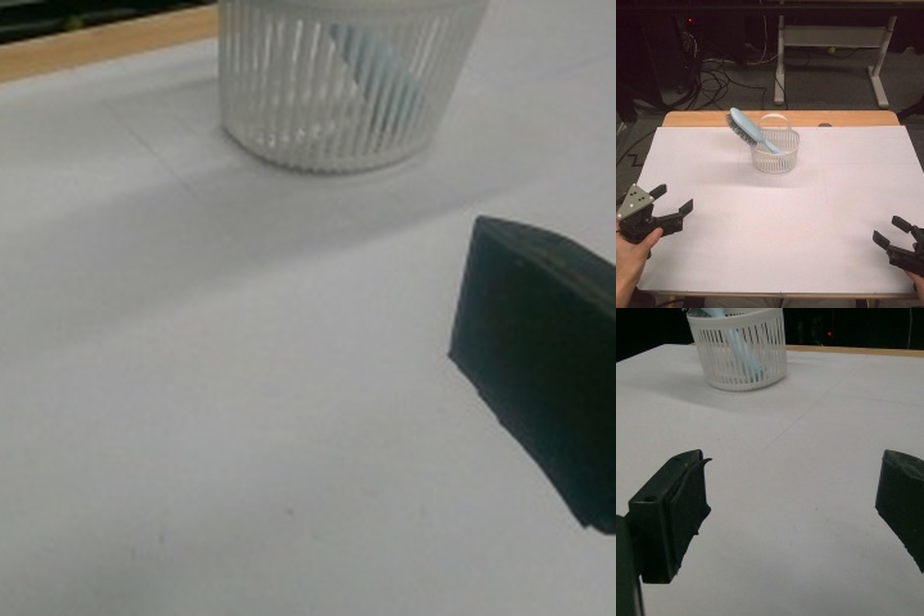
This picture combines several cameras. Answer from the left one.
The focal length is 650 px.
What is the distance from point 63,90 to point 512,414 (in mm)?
364

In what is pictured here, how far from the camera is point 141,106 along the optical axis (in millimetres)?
378

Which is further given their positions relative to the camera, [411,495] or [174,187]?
[174,187]

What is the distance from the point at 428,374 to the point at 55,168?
0.211m

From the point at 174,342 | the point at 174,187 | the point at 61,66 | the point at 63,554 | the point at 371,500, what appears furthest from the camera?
the point at 61,66

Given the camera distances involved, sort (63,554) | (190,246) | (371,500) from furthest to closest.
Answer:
(190,246)
(371,500)
(63,554)

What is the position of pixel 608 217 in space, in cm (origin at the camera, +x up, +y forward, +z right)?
(4.6, 35.9, 14.8)

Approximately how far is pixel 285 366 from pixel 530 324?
0.535 ft

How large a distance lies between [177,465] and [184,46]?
1.093 feet

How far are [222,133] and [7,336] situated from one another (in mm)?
185

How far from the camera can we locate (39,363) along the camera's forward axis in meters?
0.233

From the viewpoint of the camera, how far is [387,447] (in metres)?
0.235

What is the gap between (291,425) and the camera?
234 mm

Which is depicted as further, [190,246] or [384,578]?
[190,246]

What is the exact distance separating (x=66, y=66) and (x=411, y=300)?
31.2 cm

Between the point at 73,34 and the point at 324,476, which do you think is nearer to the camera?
the point at 324,476

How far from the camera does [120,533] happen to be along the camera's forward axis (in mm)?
194

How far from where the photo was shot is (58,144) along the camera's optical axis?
0.337m

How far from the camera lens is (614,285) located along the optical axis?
0.091 metres

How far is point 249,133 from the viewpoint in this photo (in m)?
0.342

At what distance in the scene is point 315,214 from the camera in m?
0.325

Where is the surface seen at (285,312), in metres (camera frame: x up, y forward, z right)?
(-0.002, 0.274, -0.010)

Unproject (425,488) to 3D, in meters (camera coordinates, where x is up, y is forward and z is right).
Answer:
(-0.060, 0.226, 0.038)
